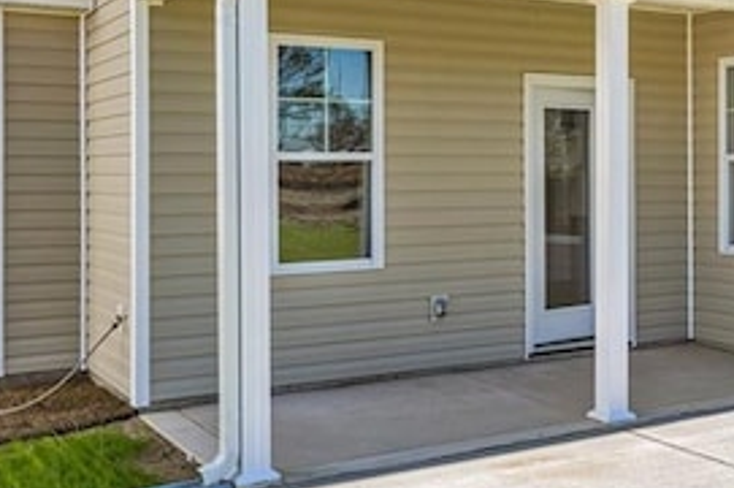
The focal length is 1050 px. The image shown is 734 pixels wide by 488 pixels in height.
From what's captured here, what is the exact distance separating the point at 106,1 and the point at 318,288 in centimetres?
263

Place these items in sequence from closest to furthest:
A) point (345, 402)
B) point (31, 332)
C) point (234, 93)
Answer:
point (234, 93)
point (345, 402)
point (31, 332)

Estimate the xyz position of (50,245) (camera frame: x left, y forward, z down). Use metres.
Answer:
(2.42, 8.74, 0.00)

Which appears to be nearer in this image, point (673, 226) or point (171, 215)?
point (171, 215)

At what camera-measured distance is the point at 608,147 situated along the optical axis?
21.5 feet

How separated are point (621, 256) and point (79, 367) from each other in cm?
449

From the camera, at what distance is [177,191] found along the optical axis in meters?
7.44

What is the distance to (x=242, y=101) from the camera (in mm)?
5564

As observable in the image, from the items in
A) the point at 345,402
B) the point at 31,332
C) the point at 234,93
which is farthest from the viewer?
the point at 31,332

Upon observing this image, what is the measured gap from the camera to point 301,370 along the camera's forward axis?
7.78 meters

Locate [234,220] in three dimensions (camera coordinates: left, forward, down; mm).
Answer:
(666, 5644, -125)

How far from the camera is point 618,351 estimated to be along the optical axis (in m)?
6.58

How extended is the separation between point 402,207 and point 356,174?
429 mm

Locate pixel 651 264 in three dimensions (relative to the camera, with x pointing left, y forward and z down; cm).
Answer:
(-249, 892, 18)

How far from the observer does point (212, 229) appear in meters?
7.57

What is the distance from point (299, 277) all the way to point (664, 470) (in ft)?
10.5

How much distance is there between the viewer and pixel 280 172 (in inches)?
302

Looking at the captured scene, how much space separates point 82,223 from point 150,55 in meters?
1.98

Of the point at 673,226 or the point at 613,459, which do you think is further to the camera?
the point at 673,226

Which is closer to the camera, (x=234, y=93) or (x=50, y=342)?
(x=234, y=93)

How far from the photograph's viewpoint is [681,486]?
205 inches

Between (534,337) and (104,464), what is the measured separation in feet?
12.3

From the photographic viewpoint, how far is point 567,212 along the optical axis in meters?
8.78
